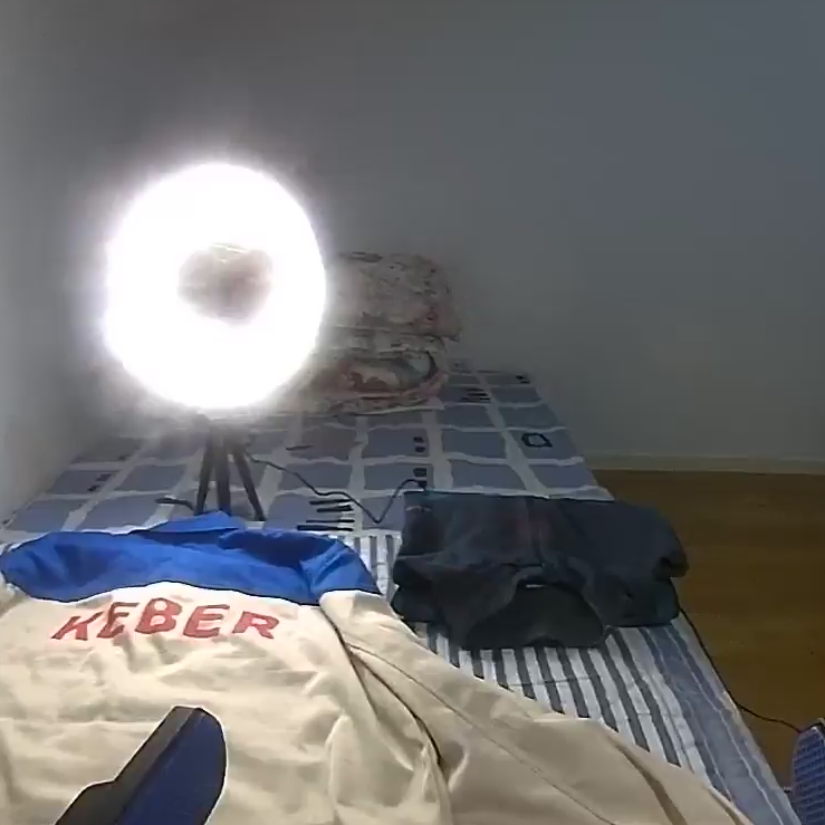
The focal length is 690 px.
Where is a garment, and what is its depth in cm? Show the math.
Pixel: (500, 569)
Edge pixels: (393, 568), (676, 576)
Size in pixels = sqrt((676 - 393)^2 + (576 - 568)^2) = 283 px
Physical size ≈ 29.7 cm
Depth = focal length * physical size / size in pixels = 690 * 29.7 / 283 = 72.4 cm
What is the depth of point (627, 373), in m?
1.927
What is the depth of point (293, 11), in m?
1.413
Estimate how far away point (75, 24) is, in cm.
85.6
